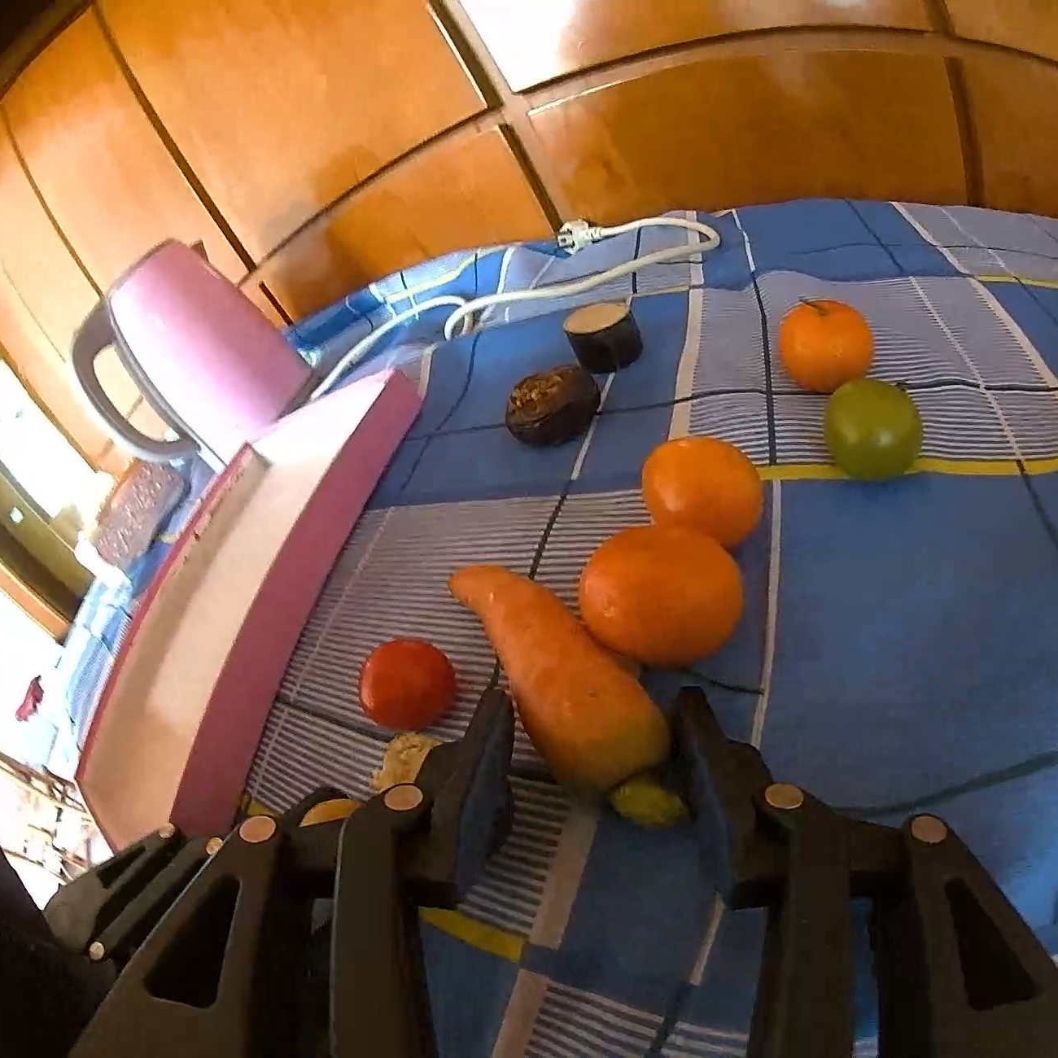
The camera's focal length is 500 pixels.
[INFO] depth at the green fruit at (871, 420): 130 mm.
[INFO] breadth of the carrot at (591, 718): 23 mm.
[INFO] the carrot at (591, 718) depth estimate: 102 mm.
